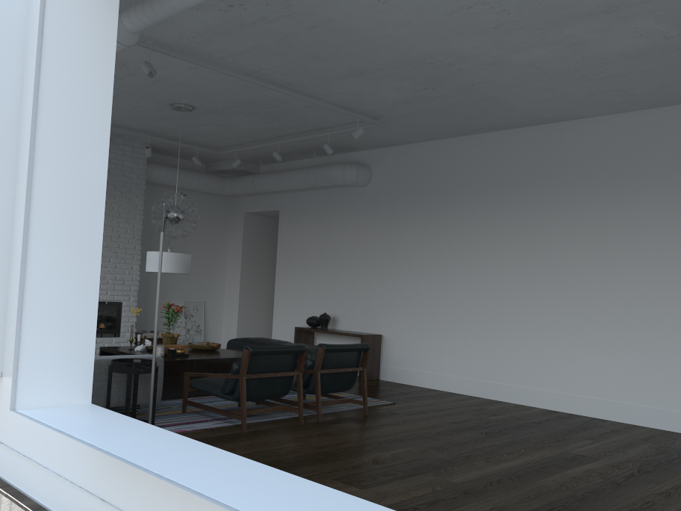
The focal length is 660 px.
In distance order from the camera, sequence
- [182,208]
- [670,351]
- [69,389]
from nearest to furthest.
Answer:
[69,389] < [670,351] < [182,208]

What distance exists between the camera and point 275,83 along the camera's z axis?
6.67 m

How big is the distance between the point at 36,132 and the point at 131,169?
23.2 feet

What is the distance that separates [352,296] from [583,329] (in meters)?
3.43

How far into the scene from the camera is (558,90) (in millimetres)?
6374

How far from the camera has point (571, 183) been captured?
7.34 meters

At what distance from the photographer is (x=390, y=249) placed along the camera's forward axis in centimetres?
909

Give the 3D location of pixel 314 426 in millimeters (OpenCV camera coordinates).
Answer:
(-224, 1483, 5733)

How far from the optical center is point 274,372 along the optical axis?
5654 mm

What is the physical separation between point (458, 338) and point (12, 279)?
5.55m

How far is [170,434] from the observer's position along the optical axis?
8.45ft

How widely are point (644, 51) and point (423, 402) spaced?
413 cm

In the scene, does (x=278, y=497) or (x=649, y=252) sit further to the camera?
(x=649, y=252)

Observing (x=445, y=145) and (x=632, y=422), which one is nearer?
(x=632, y=422)

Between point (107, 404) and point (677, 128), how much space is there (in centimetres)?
591

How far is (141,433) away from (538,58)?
4537 mm

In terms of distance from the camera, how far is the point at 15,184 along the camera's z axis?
3985mm

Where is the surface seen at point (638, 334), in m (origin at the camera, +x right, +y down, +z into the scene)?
(3.03, 0.80, 6.71)

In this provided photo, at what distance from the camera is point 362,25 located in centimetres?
509

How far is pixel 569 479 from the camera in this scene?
4459 mm

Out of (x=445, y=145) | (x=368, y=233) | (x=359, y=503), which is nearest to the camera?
(x=359, y=503)

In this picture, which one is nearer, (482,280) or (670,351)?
(670,351)

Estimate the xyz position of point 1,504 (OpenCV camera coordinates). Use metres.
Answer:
(-7.45, 5.47, 14.49)
